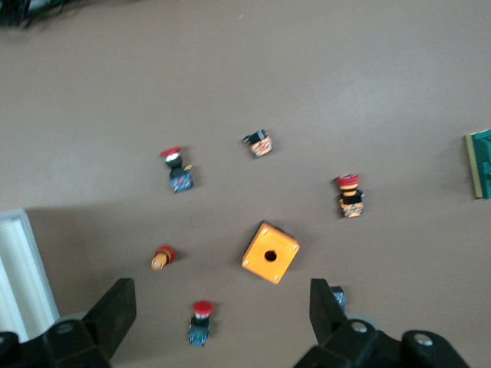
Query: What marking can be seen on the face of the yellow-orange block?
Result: It has a single dark round spot in the middle.
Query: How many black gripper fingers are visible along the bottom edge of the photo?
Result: Two
Query: What's the distance to the item at pixel 199,323 from the camera position in cm? Reply in plain English.
Result: I'd say 57 centimeters.
Query: Tell me if the item at pixel 199,323 would slide into a 8.6 centimeters opening without touching the sides. Write 1 for yes and 0 for no.
Result: 1
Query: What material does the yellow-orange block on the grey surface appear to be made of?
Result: It appears to be made of plastic.
